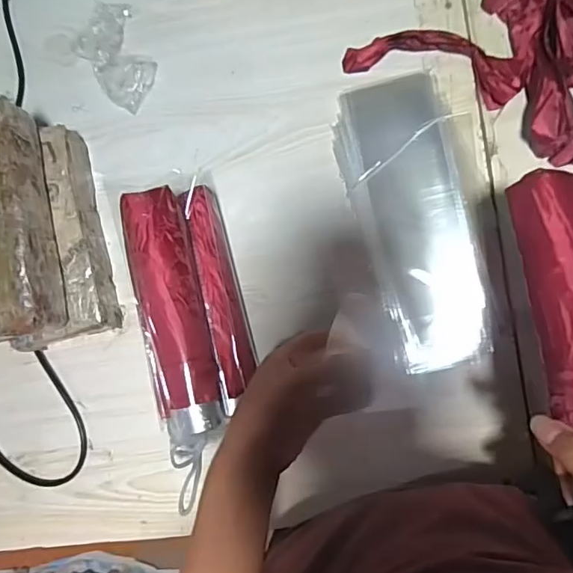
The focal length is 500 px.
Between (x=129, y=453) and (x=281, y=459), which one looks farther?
(x=129, y=453)

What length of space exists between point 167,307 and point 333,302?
176 mm

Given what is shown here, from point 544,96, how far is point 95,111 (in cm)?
47.4

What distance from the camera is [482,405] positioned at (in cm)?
51.1

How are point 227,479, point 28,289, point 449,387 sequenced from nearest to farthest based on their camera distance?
1. point 227,479
2. point 28,289
3. point 449,387

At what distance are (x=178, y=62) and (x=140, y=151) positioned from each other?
0.110 m

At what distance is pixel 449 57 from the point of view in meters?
0.533

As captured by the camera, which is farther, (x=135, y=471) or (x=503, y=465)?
(x=135, y=471)

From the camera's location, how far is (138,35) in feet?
1.882

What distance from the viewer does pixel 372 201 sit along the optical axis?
0.531 metres

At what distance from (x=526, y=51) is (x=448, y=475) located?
1.431 ft

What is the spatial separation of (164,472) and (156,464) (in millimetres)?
12

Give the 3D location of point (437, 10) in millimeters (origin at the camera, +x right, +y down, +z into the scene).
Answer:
(159, -292, 536)

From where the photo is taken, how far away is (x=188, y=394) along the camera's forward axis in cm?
47.0

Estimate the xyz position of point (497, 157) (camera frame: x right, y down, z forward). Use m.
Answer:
(0.218, -0.133, 0.522)

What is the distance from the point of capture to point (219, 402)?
0.483 meters

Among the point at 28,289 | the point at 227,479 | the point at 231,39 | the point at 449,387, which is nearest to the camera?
the point at 227,479

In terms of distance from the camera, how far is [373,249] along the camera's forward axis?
0.530m

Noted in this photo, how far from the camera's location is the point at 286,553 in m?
0.427

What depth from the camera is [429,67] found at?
1.758 feet

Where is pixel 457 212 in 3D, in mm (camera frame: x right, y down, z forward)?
(175, -76, 517)

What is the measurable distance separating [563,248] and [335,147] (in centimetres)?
26.6
